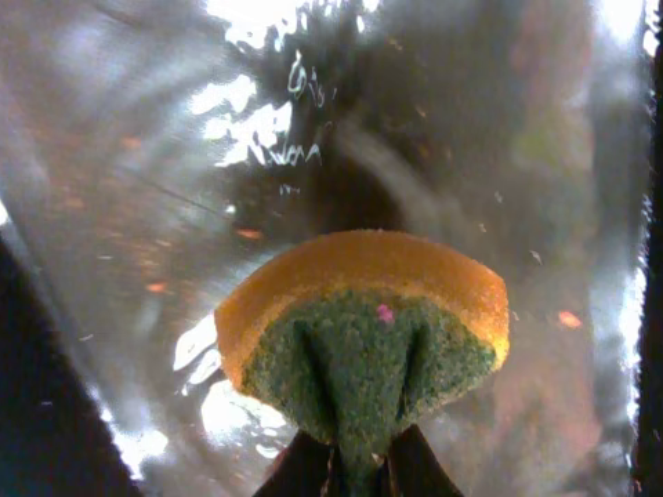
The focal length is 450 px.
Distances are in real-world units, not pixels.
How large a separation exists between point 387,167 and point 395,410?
0.067 meters

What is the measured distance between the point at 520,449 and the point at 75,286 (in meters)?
0.157

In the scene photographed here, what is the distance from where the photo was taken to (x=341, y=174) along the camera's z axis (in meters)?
0.119

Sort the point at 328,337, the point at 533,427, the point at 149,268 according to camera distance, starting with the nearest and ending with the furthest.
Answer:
1. the point at 328,337
2. the point at 149,268
3. the point at 533,427

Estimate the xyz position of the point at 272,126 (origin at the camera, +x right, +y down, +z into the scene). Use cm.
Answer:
(-1.5, -3.1, 11.4)

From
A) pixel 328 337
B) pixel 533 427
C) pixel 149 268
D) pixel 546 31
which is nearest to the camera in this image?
pixel 328 337

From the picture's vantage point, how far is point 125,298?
0.433 ft

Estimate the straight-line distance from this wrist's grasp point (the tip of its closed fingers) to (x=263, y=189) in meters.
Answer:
0.061

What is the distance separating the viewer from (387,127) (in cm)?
11.4

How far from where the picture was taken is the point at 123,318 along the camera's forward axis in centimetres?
13.4

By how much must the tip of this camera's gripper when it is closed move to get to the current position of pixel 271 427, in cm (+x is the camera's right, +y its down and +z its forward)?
(-2.5, 2.5, 5.6)

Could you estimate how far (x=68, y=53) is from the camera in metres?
0.107

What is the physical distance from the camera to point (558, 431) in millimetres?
156

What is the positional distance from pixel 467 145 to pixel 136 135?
0.085 meters

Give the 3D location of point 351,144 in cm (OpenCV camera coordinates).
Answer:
(0.5, -2.7, 11.6)

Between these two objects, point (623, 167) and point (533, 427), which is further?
point (533, 427)

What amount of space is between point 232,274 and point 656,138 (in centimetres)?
11.9

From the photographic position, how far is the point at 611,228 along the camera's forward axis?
124 millimetres

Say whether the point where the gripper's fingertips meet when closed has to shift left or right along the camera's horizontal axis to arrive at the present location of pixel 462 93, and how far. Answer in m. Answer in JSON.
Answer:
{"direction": "right", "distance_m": 0.028}

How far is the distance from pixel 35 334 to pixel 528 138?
14.5 cm

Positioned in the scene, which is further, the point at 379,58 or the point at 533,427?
the point at 533,427

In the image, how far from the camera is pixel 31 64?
10.8cm

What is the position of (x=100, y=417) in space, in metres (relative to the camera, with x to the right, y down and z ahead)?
(-0.072, 0.053, 0.144)

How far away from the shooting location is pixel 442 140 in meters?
0.115

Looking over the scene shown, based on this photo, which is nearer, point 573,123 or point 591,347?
point 573,123

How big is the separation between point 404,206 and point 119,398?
10.7 cm

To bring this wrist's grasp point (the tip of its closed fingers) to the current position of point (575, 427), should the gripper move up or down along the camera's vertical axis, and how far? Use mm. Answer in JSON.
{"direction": "down", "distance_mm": 30}
